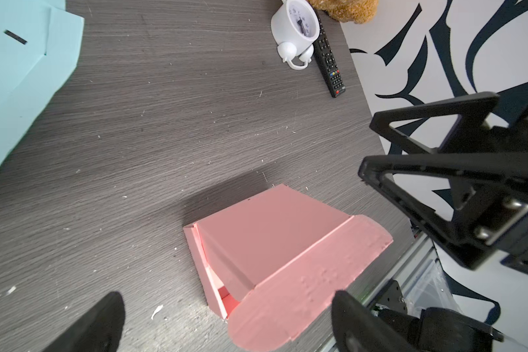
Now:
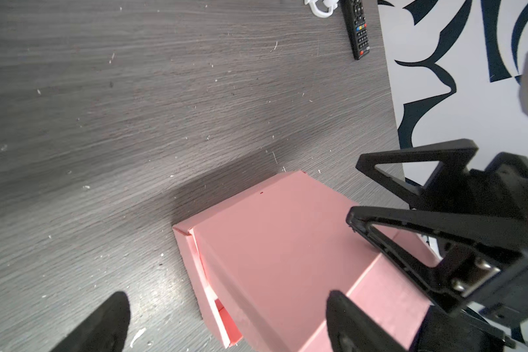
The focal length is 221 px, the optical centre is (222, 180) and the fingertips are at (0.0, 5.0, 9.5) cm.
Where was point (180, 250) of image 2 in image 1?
[189, 245]
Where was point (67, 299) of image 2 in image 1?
[109, 274]
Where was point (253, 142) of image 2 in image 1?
[245, 165]
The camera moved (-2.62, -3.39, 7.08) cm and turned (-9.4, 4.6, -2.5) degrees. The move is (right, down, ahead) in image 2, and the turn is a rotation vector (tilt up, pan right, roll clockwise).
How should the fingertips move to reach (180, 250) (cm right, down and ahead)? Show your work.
In image 1: (189, 245)
Lens distortion: small
Corrected for the turn = (189, 245) rotated by (9.4, -4.6, 2.5) degrees = (170, 206)
Disparity in y = 206 − 250 = -44 px
Pixels from centre = 206 − 180 = 26 px
Depth = (focal length × move down − pixels from centre × move ahead) ÷ disparity = (221 × (-3.39) − 26 × 7.08) ÷ (-44) = (-749.19 − 184.08) ÷ (-44) = -933.27 ÷ (-44) = 21.2 cm
Right of the camera ≈ -4.1 cm
Down from the camera ≈ 6.2 cm
From the fingertips = (right, down, depth) − fingertips = (-4.1, 6.2, 21.2) − (0.0, 5.0, 9.5) = (-4.1, 1.2, 11.7) cm
If I closed now, would that point be between the fingertips? no
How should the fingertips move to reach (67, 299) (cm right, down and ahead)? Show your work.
In image 1: (109, 274)
Lens distortion: small
Corrected for the turn = (109, 274) rotated by (9.4, -4.6, 2.5) degrees = (89, 232)
Disparity in y = 232 − 299 = -67 px
Pixels from centre = 232 − 180 = 52 px
Depth = (focal length × move down − pixels from centre × move ahead) ÷ disparity = (221 × (-3.39) − 52 × 7.08) ÷ (-67) = (-749.19 − 368.16) ÷ (-67) = -1117.35 ÷ (-67) = 16.7 cm
Right of the camera ≈ -11.9 cm
Down from the camera ≈ 8.4 cm
From the fingertips = (right, down, depth) − fingertips = (-11.9, 8.4, 16.7) − (0.0, 5.0, 9.5) = (-11.9, 3.4, 7.2) cm
If I closed now, would that point be between the fingertips? no
